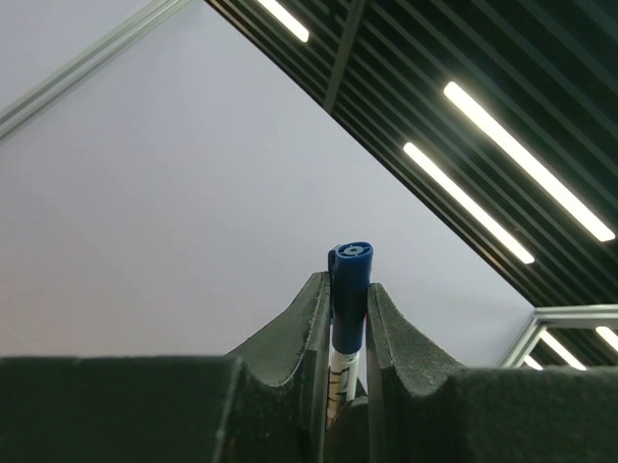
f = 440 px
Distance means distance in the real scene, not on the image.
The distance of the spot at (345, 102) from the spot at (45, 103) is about 2.081 m.
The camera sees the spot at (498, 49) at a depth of 1.634 m.
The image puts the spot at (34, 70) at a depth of 0.843 m.
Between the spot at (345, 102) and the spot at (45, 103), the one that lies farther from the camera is the spot at (345, 102).
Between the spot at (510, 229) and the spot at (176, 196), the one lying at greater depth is the spot at (510, 229).
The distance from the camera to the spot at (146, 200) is 0.853 m.
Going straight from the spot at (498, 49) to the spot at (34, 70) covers 1.521 m.
